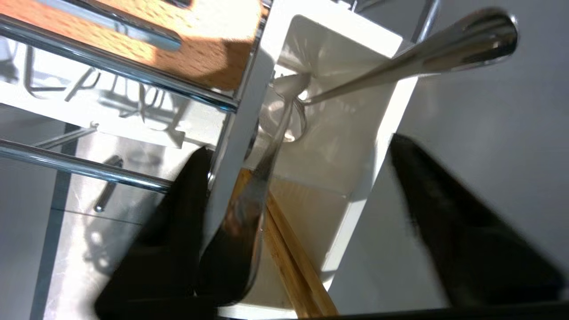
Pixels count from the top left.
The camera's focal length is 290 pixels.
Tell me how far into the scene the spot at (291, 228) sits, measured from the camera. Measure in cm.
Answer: ~18.8cm.
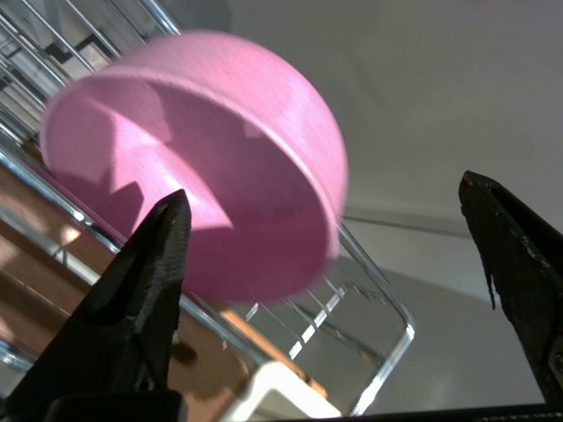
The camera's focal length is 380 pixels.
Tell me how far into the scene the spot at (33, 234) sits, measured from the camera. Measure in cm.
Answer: ~14.0cm.
